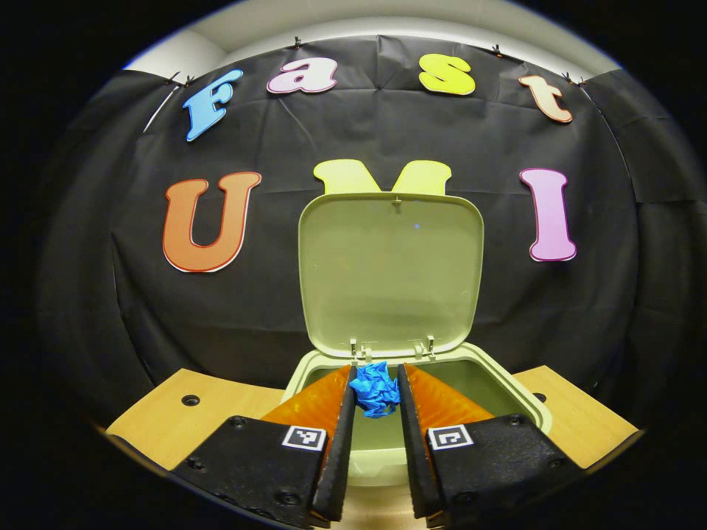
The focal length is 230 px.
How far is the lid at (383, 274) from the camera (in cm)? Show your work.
Real span ~ 18.2 cm
Opposite edges: (300, 274), (480, 274)
Span in pixels = 480 - 300 = 180 px
Distance from the camera = focal length * real span / span in pixels = 230 * 18.2 / 180 = 23.3 cm
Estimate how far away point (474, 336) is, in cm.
57.6
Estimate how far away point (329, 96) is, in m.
0.484
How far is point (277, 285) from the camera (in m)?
0.492
